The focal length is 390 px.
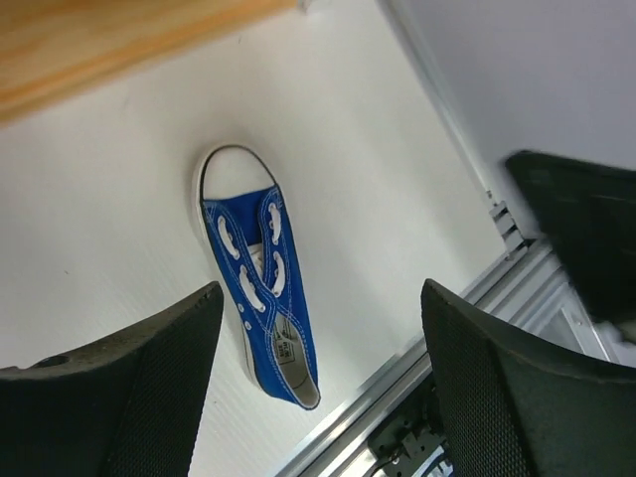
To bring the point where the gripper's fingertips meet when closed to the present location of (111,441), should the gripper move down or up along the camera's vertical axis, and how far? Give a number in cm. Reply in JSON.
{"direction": "down", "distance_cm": 1.9}

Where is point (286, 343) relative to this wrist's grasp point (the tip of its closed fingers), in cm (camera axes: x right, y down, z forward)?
(-3.2, 7.3, 19.6)

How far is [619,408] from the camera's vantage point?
5.0cm

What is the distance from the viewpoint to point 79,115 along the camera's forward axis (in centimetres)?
34.5

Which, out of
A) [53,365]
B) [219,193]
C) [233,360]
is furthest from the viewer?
[233,360]

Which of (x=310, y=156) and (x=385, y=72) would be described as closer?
(x=310, y=156)

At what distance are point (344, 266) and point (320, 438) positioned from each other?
18.6cm

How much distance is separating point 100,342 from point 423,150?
0.47 m

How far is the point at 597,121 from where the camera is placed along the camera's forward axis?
45.5 cm

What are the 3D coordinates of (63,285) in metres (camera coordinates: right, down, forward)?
(-0.224, 0.039, 0.331)

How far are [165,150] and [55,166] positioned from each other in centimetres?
9.2

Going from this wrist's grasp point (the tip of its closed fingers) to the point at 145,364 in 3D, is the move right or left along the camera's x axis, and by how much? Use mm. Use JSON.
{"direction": "left", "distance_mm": 37}

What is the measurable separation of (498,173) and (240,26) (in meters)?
0.40

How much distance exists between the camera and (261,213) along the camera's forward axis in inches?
14.25

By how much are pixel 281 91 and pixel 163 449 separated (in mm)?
396

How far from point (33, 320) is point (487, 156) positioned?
580 mm

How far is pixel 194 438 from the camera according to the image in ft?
0.38

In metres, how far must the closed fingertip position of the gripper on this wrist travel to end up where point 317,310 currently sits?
0.28

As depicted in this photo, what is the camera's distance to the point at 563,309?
58.3 cm

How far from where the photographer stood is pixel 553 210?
162 mm

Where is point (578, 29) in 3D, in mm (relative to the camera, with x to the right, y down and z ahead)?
(278, -230, 420)

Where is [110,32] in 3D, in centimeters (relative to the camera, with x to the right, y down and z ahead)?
(-19.3, -18.8, 34.8)

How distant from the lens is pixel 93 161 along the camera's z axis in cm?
34.7

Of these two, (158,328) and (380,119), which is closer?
(158,328)

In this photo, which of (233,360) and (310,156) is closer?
(233,360)

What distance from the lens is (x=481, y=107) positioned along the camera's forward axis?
558 millimetres

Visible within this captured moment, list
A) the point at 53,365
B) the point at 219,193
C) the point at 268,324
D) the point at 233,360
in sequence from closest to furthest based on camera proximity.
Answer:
the point at 53,365 → the point at 268,324 → the point at 219,193 → the point at 233,360
